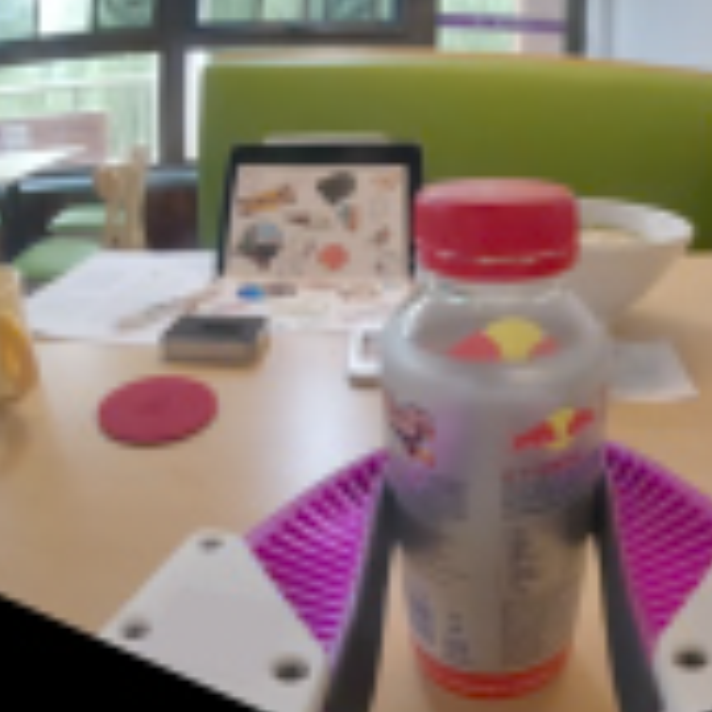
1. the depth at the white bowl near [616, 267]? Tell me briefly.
39.7 centimetres.
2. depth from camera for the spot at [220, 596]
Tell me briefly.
I'd estimate 8.9 centimetres.
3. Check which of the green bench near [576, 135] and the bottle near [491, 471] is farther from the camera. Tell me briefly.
The green bench is further away.
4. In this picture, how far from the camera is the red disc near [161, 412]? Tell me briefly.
Its depth is about 38.9 centimetres.
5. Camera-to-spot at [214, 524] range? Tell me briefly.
I'd say 29.2 centimetres.
